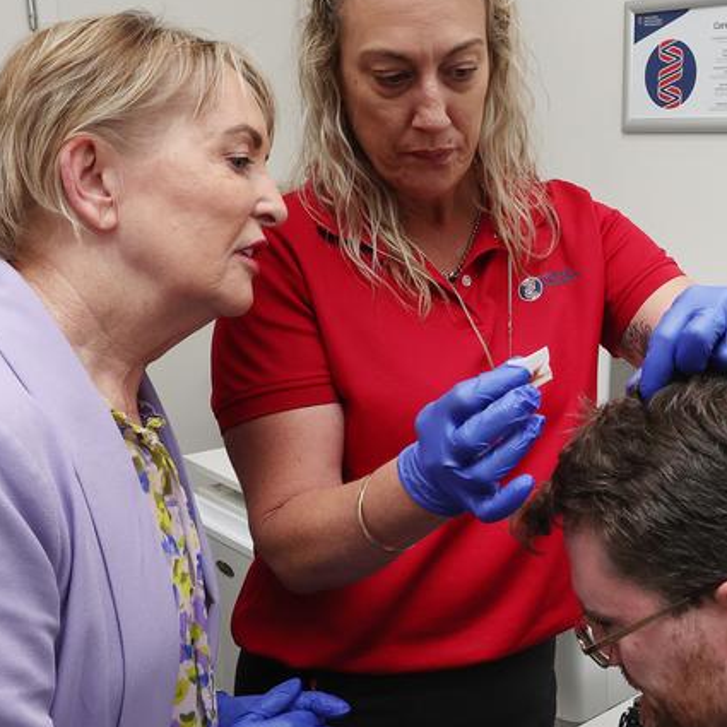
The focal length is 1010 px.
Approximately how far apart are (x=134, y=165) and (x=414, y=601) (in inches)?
23.9

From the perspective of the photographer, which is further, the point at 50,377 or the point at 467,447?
the point at 467,447

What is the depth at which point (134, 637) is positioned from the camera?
84cm

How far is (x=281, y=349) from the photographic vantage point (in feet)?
3.92

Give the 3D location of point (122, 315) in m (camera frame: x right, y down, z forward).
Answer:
(-0.22, -0.04, 0.94)

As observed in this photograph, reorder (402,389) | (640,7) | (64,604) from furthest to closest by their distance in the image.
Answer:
(640,7), (402,389), (64,604)

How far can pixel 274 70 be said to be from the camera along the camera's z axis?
2968 millimetres

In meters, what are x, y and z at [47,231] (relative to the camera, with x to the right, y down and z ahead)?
(-0.29, -0.12, 0.93)

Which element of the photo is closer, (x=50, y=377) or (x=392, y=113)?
(x=50, y=377)

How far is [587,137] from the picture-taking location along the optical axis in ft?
7.27

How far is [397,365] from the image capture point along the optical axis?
1.22 metres

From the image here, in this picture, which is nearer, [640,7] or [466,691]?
[466,691]

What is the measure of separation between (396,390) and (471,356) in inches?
4.3

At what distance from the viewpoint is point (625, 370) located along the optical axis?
1.82 meters

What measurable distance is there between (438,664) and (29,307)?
66 centimetres

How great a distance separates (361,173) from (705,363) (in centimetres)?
52

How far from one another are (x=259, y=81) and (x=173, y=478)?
41 centimetres

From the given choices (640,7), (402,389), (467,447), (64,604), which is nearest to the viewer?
(64,604)

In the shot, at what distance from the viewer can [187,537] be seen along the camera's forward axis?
103 cm

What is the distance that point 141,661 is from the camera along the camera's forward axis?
2.77 ft

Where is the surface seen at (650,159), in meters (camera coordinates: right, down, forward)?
(0.58, -0.41, 2.08)

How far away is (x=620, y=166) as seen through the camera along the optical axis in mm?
2153

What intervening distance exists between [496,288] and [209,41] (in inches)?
19.3
